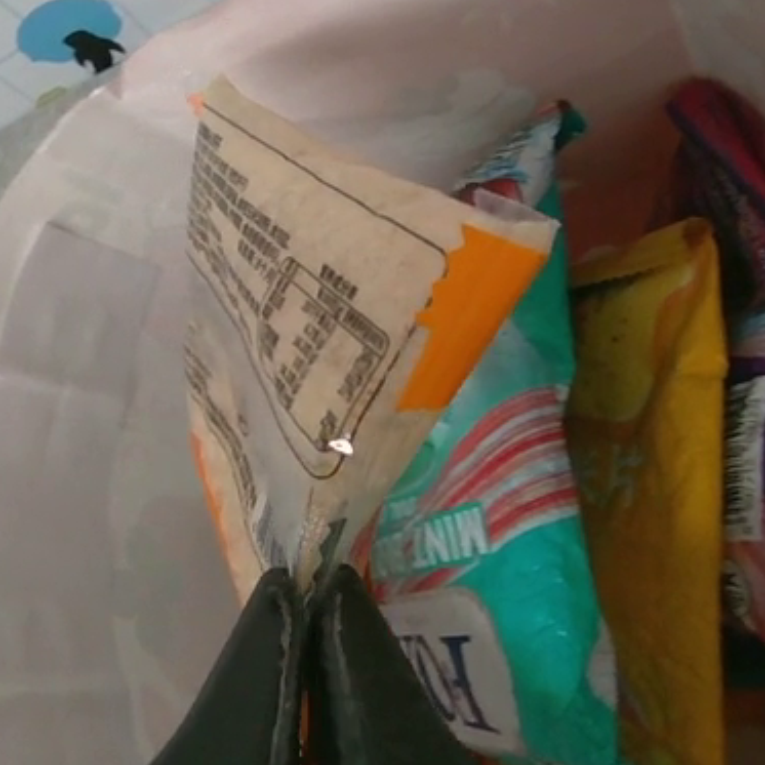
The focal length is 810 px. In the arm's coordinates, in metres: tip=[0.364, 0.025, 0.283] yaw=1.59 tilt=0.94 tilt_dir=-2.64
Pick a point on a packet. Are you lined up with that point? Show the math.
Packet: pixel (306, 314)
Spot straight below the gripper: (512, 605)
Gap right in the image ~ 0.007 m (measured in the arm's xy plane; from this camera angle, the point appears left of the landing spot)
Gap up in the image ~ 0.032 m
Image right, in the arm's axes = (cos(yaw), sin(yaw)) = (cos(1.59), sin(1.59)) = (-0.019, 1.000)
Image up, in the arm's axes = (-sin(yaw), cos(yaw)) = (-1.000, -0.019)
Move = gap right * image right + gap up * image up = 0.007 * (-0.019, 1.000) + 0.032 * (-1.000, -0.019) = (-0.032, 0.006) m
Target = tip + move = (0.364, 0.025) + (-0.032, 0.006) = (0.332, 0.031) m
Distance to move = sqrt((-0.032)**2 + 0.006**2) = 0.033 m
Lined up (within 0.02 m)? 0.033 >= 0.02, so no
